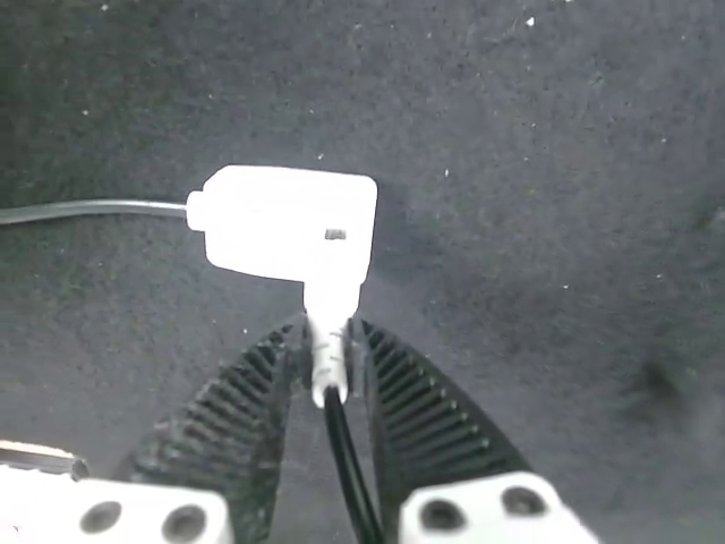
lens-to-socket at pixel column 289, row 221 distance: 14.3 centimetres
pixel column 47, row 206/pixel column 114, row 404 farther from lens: pixel column 114, row 404
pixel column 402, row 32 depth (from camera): 13.5 centimetres
